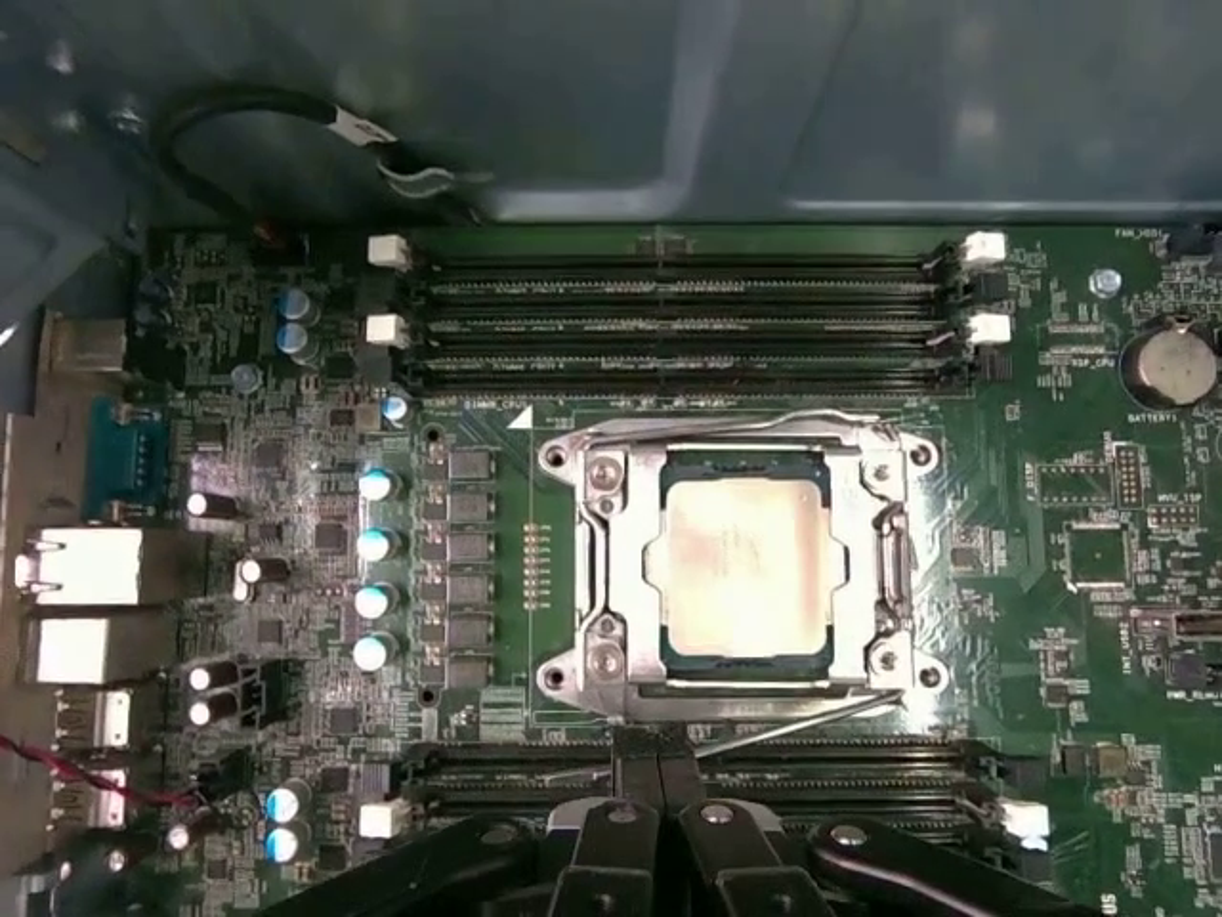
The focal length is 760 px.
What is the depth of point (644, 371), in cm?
19.5
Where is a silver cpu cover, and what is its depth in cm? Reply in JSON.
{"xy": [757, 564], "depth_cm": 18.5}
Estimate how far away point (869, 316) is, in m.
0.197
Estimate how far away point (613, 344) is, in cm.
19.5
